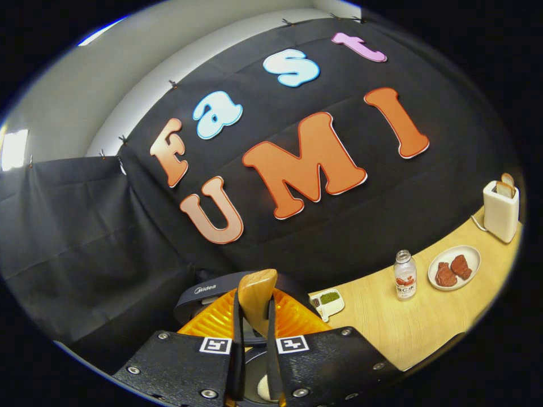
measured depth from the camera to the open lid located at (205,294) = 7.4 inches
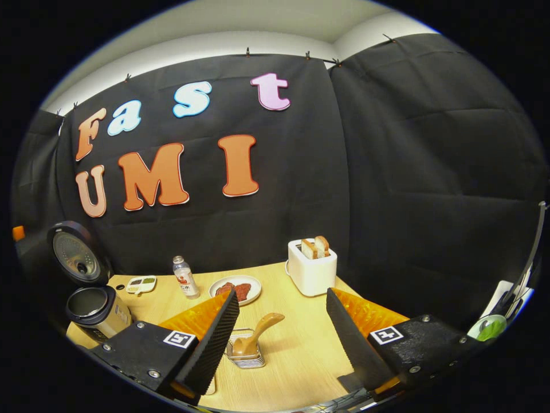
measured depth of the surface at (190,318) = 3.5 inches
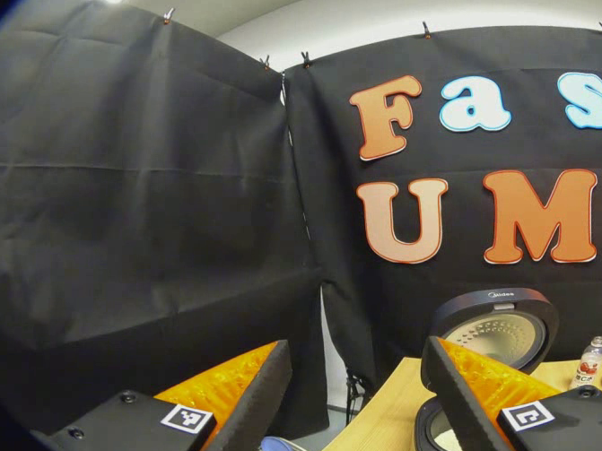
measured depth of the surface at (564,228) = 21.8 inches
